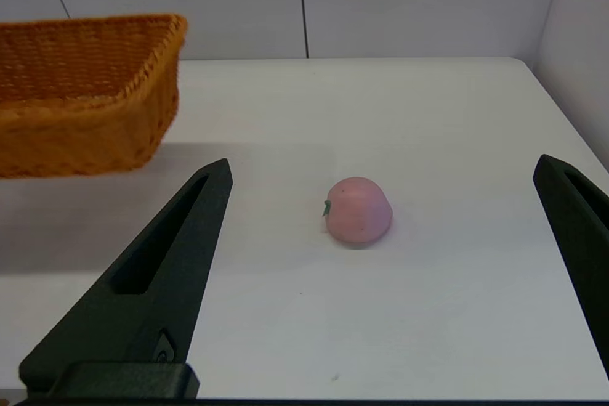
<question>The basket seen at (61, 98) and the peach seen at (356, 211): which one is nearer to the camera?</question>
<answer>The peach.</answer>
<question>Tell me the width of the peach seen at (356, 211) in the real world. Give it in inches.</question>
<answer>2.4 in.</answer>
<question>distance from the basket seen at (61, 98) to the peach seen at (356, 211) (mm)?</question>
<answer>373 mm.</answer>
